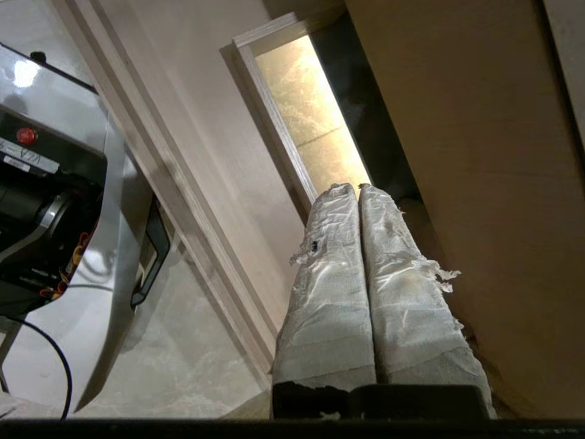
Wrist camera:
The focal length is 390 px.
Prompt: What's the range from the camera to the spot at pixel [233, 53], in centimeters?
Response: 62.4cm

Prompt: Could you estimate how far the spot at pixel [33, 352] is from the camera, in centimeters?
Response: 75.2cm

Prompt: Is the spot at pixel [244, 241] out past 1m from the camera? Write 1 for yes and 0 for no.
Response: 0

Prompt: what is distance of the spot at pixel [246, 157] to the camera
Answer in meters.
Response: 0.684m

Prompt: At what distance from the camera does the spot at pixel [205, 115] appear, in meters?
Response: 0.659m

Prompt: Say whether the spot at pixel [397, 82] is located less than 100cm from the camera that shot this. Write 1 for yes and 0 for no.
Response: 1

